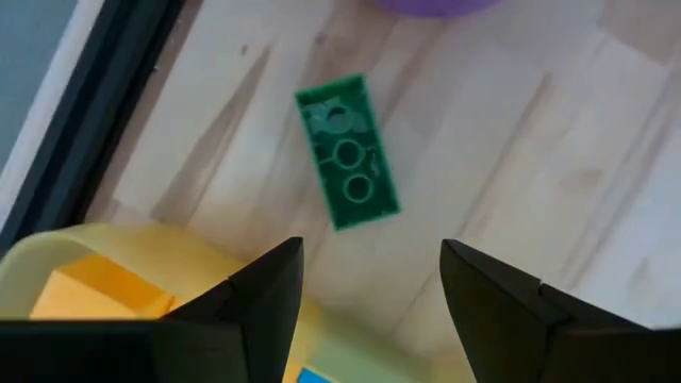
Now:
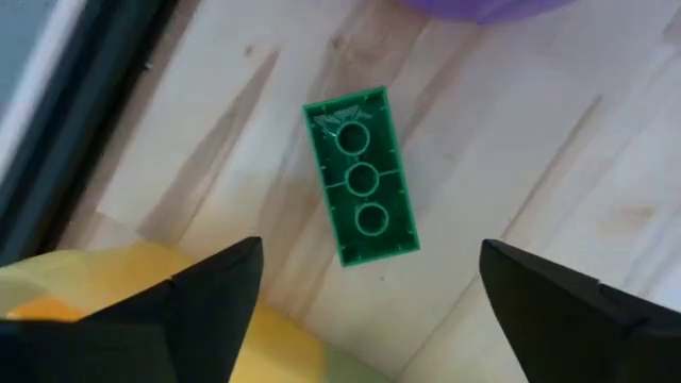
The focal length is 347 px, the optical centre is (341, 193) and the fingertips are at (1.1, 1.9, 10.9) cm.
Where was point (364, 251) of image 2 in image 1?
[353, 217]
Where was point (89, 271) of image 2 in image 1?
[117, 240]
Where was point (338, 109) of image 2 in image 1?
[324, 95]
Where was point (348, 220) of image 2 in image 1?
[338, 190]
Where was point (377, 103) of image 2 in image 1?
[357, 90]
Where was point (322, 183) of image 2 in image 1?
[315, 159]
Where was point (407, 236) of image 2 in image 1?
[389, 202]
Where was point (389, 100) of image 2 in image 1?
[369, 86]
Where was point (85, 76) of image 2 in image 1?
[102, 75]
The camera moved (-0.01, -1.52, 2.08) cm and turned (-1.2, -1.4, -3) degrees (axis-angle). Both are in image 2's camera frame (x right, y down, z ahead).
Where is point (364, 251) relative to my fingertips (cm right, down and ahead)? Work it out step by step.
Match in image 1: (353, 217)
Lens distortion: small
With the camera's turn undone = (353, 217) rotated by (1.2, 1.4, 3) degrees = (360, 211)
Parallax in y = 211 − 251 = -40 px
Pixels from centre = 211 − 193 = 18 px
Depth = (focal length × move down − pixels from centre × move ahead) / parallax = (347 × (-1.52) − 18 × 2.08) / (-40) = (-527.44 − 37.44) / (-40) = -564.88 / (-40) = 14.1 cm
Right of the camera = (x − centre x) × depth / focal length = (364 − 341) × 14.1 / 347 = 0.9 cm
Down from the camera = (y − centre y) × depth / focal length = (251 − 193) × 14.1 / 347 = 2.4 cm
Offset = (right, down, depth) − fingertips = (0.9, 2.4, 14.1) − (1.1, 1.9, 10.9) = (-0.2, 0.5, 3.2) cm
Between the fingers? no
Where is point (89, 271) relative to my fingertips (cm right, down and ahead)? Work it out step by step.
Match in image 1: (117, 240)
Lens distortion: small
With the camera's turn undone = (117, 240) rotated by (1.2, 1.4, 3) degrees = (127, 221)
Parallax in y = 221 − 271 = -50 px
Pixels from centre = 221 − 193 = 28 px
Depth = (focal length × move down − pixels from centre × move ahead) / parallax = (347 × (-1.52) − 28 × 2.08) / (-50) = (-527.44 − 58.24) / (-50) = -585.68 / (-50) = 11.7 cm
Right of the camera = (x − centre x) × depth / focal length = (89 − 341) × 11.7 / 347 = -8.5 cm
Down from the camera = (y − centre y) × depth / focal length = (271 − 193) × 11.7 / 347 = 2.6 cm
Offset = (right, down, depth) − fingertips = (-8.5, 2.6, 11.7) − (1.1, 1.9, 10.9) = (-9.6, 0.7, 0.8) cm
Between the fingers? no
